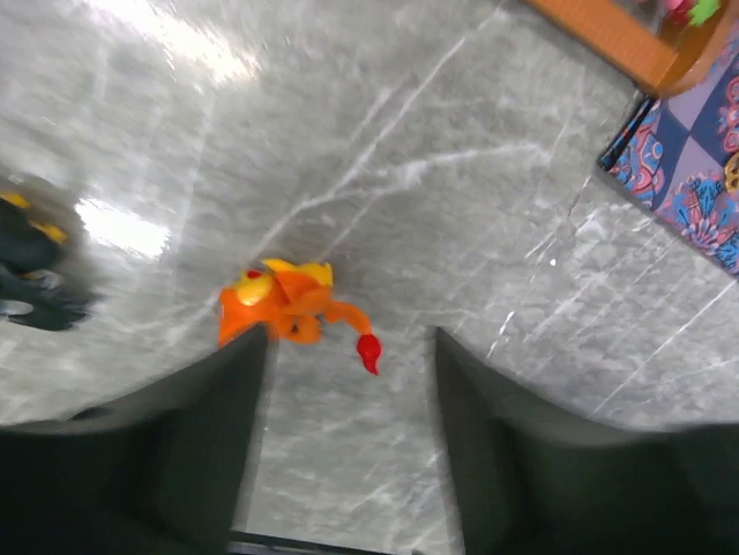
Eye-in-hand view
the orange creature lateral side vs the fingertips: Left.
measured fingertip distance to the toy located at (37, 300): 6 in.
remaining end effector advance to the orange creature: 2 in.
